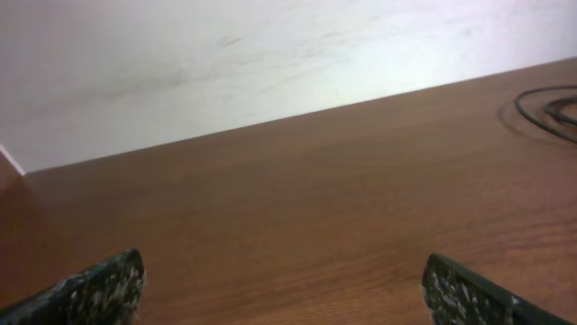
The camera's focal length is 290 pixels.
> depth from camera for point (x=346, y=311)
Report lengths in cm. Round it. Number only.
25
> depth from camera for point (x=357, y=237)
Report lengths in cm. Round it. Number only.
31
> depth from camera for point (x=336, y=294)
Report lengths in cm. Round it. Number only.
26
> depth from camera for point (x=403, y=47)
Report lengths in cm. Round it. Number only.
57
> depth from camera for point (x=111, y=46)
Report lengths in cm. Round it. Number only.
52
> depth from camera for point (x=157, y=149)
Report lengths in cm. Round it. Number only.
61
